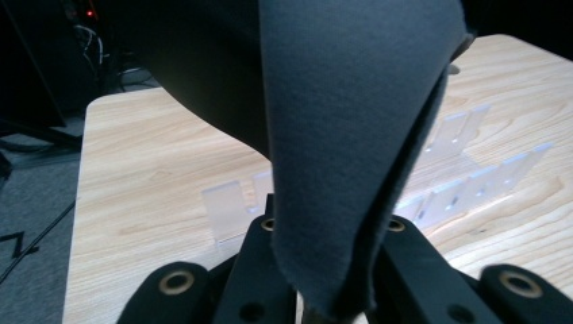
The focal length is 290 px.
Compare the depth of the point at (61, 277) and the dark grey cloth near (352, 135). Which is farther? Answer in a sentence.
Answer:
Measured from the camera, the farther of the point at (61, 277) and the dark grey cloth near (352, 135) is the point at (61, 277).
Compare the depth of the point at (2, 151) and the point at (118, 289). Which is farther? Answer in a sentence.
Answer:
Measured from the camera, the farther of the point at (2, 151) and the point at (118, 289) is the point at (2, 151).
Compare the depth of the point at (96, 83) and the point at (76, 168). Which is farther? Answer in a sentence.
Answer:
Measured from the camera, the farther of the point at (96, 83) and the point at (76, 168) is the point at (96, 83).
Compare the depth of the point at (130, 100) and the point at (65, 309). Which is farther? Answer in a sentence.
Answer:
Measured from the camera, the farther of the point at (130, 100) and the point at (65, 309) is the point at (130, 100).
In the actual world, the point at (130, 100) is how far from the dark grey cloth near (352, 135), in cm? Answer in a sentence.
Answer:
The Euclidean distance from the point at (130, 100) to the dark grey cloth near (352, 135) measures 41.6 centimetres.
